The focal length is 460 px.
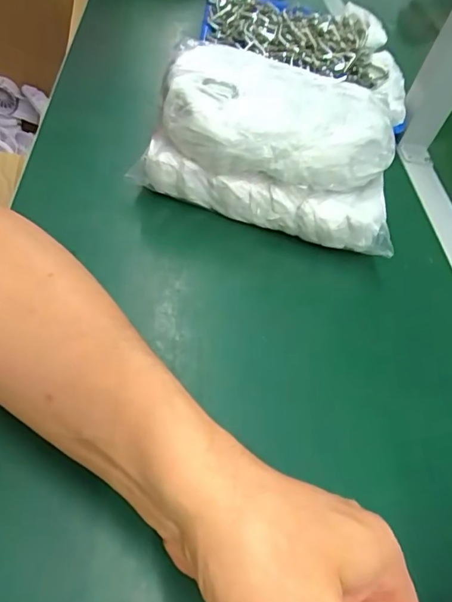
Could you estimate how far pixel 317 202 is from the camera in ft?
1.259

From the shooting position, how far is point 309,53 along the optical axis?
54.5cm

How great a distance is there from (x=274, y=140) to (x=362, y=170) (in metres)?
0.082

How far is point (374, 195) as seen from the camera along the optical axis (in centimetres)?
39.4

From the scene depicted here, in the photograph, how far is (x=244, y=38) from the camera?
563 mm

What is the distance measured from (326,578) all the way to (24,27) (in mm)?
900

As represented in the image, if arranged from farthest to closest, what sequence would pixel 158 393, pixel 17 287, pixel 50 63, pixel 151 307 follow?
pixel 50 63, pixel 151 307, pixel 17 287, pixel 158 393

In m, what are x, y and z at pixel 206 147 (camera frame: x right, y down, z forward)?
(-0.015, -0.122, 0.367)

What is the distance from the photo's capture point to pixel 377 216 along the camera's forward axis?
385 millimetres

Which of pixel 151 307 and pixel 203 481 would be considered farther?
pixel 151 307

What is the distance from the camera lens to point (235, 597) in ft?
0.542

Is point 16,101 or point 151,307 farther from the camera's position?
point 16,101

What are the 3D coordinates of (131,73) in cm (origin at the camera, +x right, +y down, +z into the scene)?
(-15.7, -37.7, 76.4)

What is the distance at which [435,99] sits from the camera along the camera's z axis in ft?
1.653

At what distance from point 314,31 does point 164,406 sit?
55.5cm

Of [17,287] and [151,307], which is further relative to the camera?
[151,307]

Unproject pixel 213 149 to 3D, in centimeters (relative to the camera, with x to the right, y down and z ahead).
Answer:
(-1.0, -12.0, 36.7)

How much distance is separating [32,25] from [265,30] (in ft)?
1.400

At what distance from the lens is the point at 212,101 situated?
1.187 ft

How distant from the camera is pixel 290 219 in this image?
388mm

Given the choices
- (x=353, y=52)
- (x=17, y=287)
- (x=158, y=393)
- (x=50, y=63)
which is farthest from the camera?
(x=50, y=63)

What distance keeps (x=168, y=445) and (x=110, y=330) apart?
6.7cm

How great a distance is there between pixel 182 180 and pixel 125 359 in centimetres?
21.8
